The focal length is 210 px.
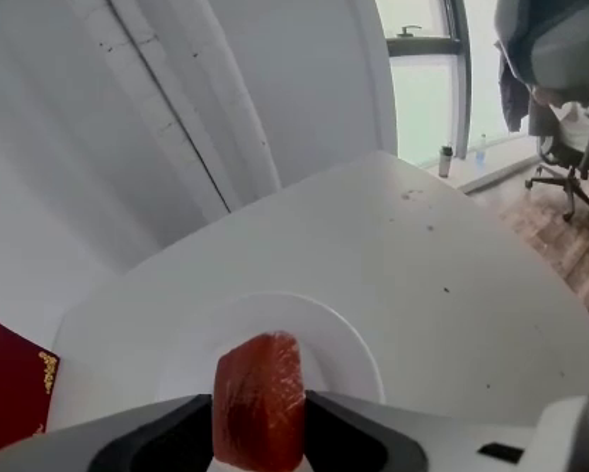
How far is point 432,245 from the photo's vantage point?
169 mm

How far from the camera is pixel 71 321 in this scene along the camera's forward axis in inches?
8.26

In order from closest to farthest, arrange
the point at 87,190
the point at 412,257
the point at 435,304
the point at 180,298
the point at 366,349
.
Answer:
the point at 366,349 → the point at 435,304 → the point at 412,257 → the point at 180,298 → the point at 87,190

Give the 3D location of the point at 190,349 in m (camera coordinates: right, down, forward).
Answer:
(-0.079, 0.087, 0.136)

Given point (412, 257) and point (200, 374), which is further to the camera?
point (412, 257)

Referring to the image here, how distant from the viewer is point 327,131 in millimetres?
819

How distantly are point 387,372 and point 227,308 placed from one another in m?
0.122

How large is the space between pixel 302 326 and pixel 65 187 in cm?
64.9

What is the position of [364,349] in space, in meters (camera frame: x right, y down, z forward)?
(0.043, 0.063, 0.112)

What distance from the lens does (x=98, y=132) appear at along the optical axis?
483 mm

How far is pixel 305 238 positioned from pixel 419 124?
1.275 metres

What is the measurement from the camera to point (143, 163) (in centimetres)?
58.0

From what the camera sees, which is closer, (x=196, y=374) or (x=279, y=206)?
(x=196, y=374)

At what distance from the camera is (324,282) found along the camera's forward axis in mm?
167

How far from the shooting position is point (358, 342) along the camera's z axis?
116 millimetres

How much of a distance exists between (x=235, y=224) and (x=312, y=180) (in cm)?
11.8

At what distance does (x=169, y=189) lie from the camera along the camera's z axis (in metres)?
0.652

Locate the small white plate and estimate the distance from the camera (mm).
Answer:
(344, 343), 119 mm
